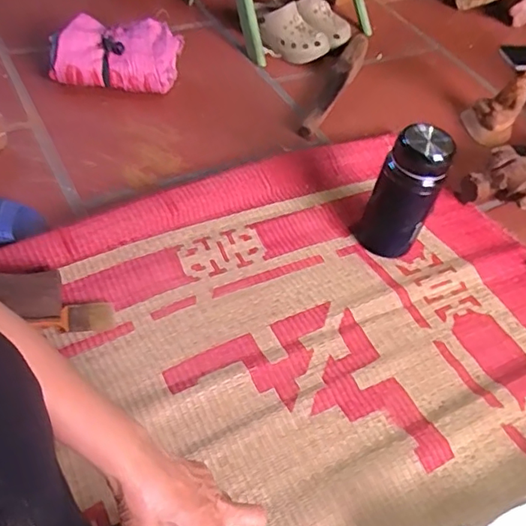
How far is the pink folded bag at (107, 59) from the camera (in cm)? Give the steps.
Edges: (50, 41), (182, 50)
Real span: about 26.6 cm
Span in pixels = sqrt((182 - 50)^2 + (50 - 41)^2) = 132 px
Focal length: about 530 px
Distance from the camera = focal length * real span / span in pixels = 530 * 26.6 / 132 = 106.8 cm
